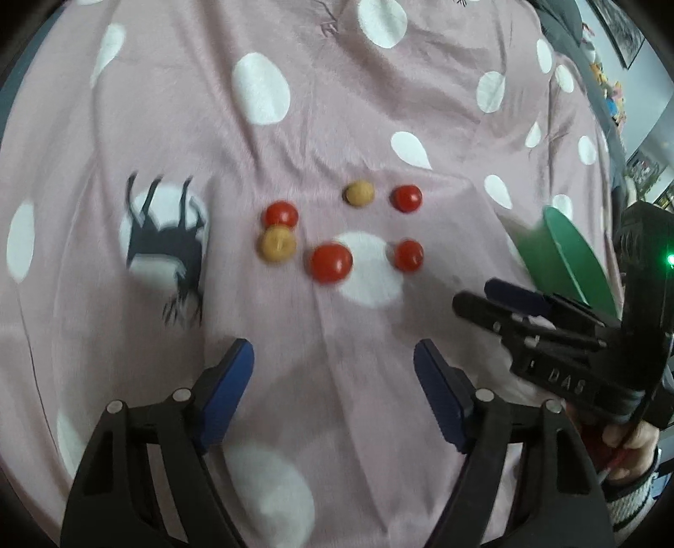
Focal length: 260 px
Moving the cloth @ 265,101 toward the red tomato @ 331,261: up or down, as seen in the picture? Down
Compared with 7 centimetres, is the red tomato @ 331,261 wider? No
